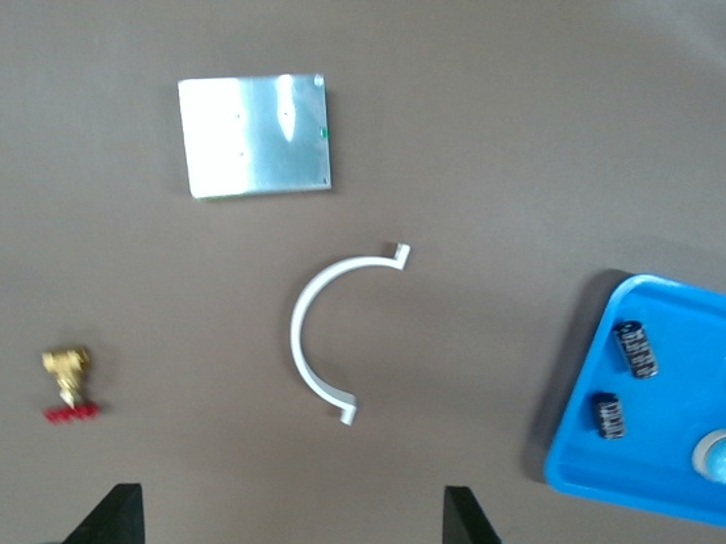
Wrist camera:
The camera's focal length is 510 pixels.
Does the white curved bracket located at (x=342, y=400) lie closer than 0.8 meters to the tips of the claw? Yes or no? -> yes
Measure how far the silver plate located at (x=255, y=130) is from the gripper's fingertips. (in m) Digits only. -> 0.383
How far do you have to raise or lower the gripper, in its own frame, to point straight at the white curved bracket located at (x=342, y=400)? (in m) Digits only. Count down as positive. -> 0.056
